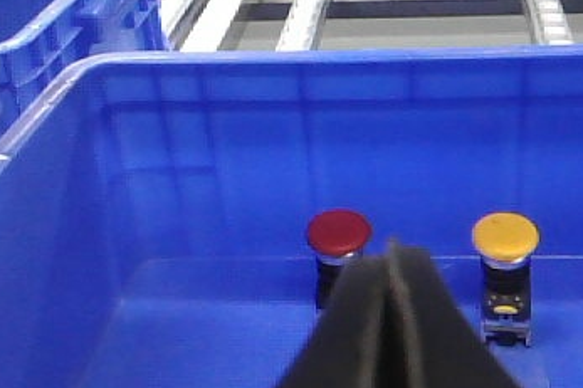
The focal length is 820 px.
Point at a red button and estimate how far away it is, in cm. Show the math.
Pixel: (336, 232)
Edge pixels: (308, 232), (370, 232)
Size in the image = 370 - 308 = 62 px
True size ≈ 3.7 cm
Distance from the camera = focal length * true size / size in the image = 820 * 3.7 / 62 = 48.9 cm
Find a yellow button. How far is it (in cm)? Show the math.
Pixel: (504, 237)
Edge pixels: (472, 236), (538, 236)
Size in the image = 538 - 472 = 66 px
True size ≈ 3.7 cm
Distance from the camera = focal length * true size / size in the image = 820 * 3.7 / 66 = 46.0 cm
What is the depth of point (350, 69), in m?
0.501
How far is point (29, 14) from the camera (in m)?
0.844
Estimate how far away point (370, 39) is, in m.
1.059
